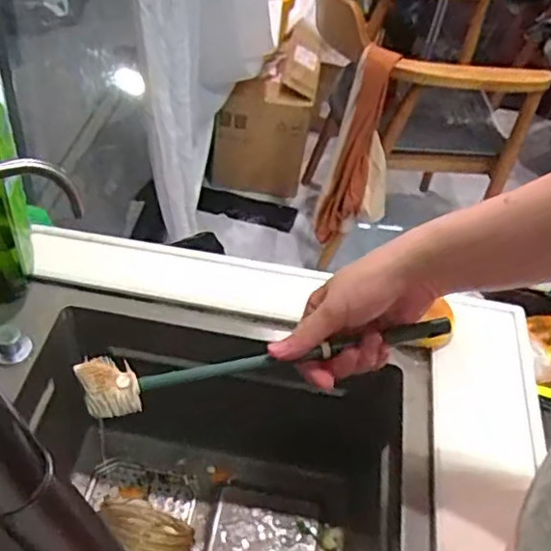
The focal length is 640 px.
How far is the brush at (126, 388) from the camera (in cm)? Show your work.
Edge pixels: (75, 374), (450, 332)
Real size across the view: about 28.9 cm
Size in pixels = sqrt((450 - 75)^2 + (374 - 332)^2) = 377 px
Distance from the camera = focal length * real size / size in pixels = 640 * 28.9 / 377 = 49.1 cm
